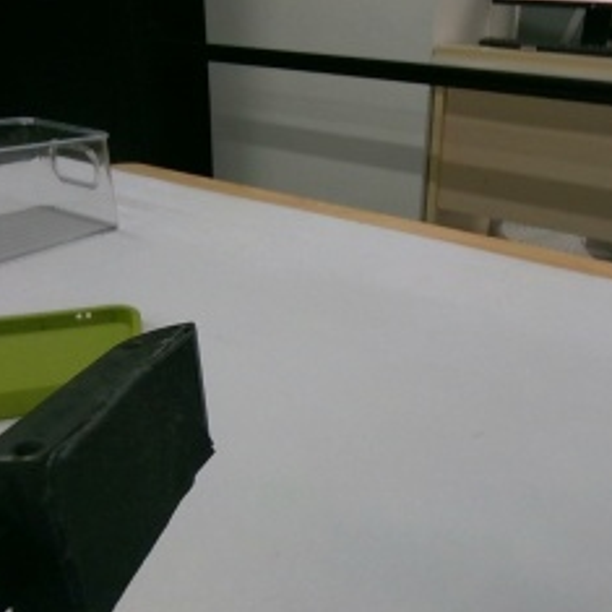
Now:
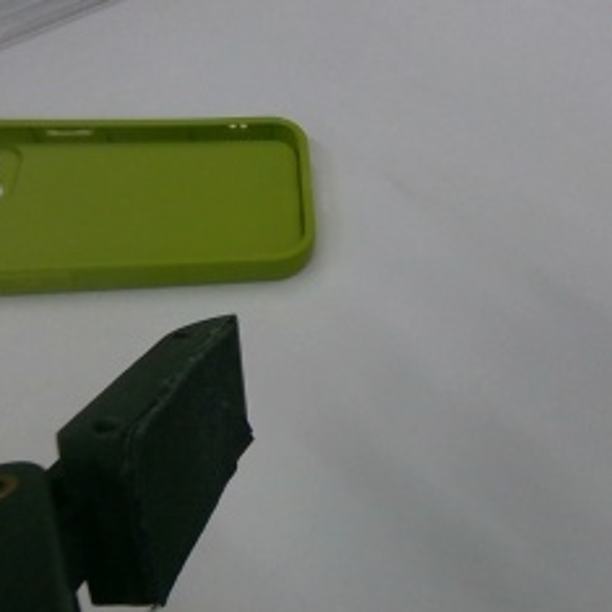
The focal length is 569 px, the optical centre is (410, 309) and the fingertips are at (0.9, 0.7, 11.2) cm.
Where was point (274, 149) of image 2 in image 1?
[114, 328]
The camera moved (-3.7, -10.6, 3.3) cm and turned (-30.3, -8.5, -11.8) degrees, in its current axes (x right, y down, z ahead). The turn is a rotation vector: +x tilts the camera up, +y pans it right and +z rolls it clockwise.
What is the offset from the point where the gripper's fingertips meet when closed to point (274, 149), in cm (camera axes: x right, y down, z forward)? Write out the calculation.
In image 1: (114, 328)
Lens distortion: small
Without the rotation = (114, 328) rotated by (30.3, 8.5, 11.8) degrees = (214, -49)
Shift in y = -49 - 149 = -198 px
Pixels from centre = -49 - 309 = -358 px
Depth = (focal length * move down - pixels from centre * move ahead) / shift = (569 * (-10.6) - (-358) * 3.3) / (-198) = (-6031.4 - (-1181.4)) / (-198) = -4850 / (-198) = 24.5 cm
Right of the camera = (x - centre x) * depth / focal length = (274 - 410) * 24.5 / 569 = -5.9 cm
Down from the camera = (y - centre y) * depth / focal length = (149 - 309) * 24.5 / 569 = -6.9 cm
From the fingertips = (right, down, depth) - fingertips = (-5.9, -6.9, 24.5) - (0.9, 0.7, 11.2) = (-6.8, -7.6, 13.3) cm
If I closed now, would that point be between the fingertips? no
